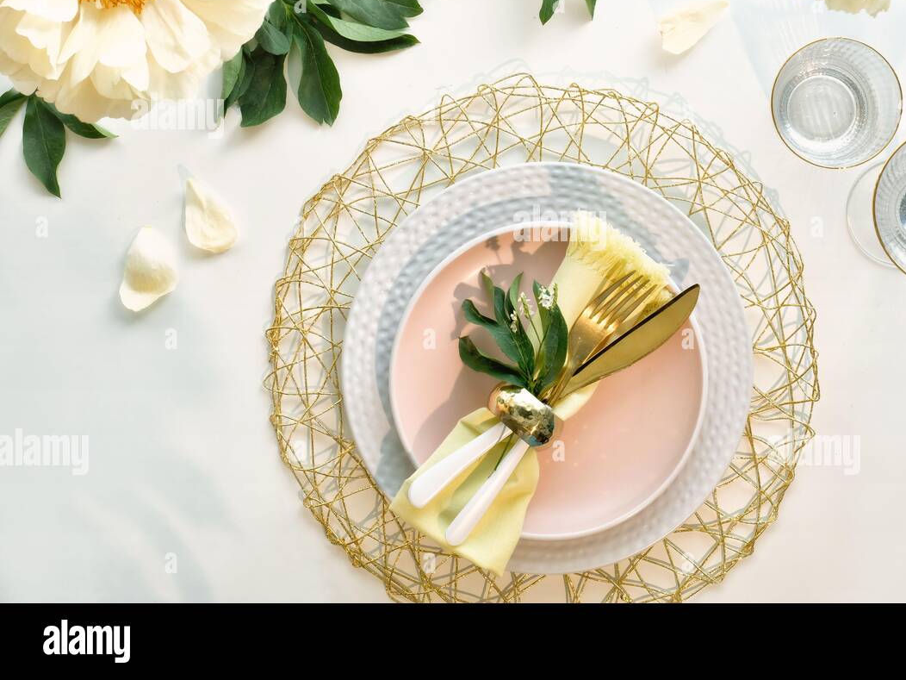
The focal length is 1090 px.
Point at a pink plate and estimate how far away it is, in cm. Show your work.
Position in the image: (600, 430)
Edges: (410, 309), (674, 475)
Size in pixels = √((674 - 410)² + (475 - 309)²) = 312 px
Physical size ≈ 20.8 cm
Distance from the camera = focal length · physical size / size in pixels = 1090 · 20.8 / 312 = 72.7 cm
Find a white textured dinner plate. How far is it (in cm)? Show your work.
Position in the image: (533, 207)
Edges: (379, 251), (745, 422)
Size in pixels = √((745 - 379)² + (422 - 251)²) = 404 px
Physical size ≈ 27.2 cm
Distance from the camera = focal length · physical size / size in pixels = 1090 · 27.2 / 404 = 73.4 cm
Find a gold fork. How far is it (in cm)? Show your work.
Position in the image: (578, 354)
Edges: (446, 538), (638, 276)
Size in pixels = √((638 - 446)² + (538 - 276)²) = 325 px
Physical size ≈ 20.8 cm
Distance from the camera = focal length · physical size / size in pixels = 1090 · 20.8 / 325 = 69.8 cm
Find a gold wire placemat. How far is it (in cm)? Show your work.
Position in the image: (489, 146)
Edges: (279, 317), (812, 348)
Size in pixels = √((812 - 279)² + (348 - 317)²) = 534 px
Physical size ≈ 37.8 cm
Distance from the camera = focal length · physical size / size in pixels = 1090 · 37.8 / 534 = 77.2 cm
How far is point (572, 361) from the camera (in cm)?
70.9
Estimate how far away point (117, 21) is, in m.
0.600
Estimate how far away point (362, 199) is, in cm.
77.0
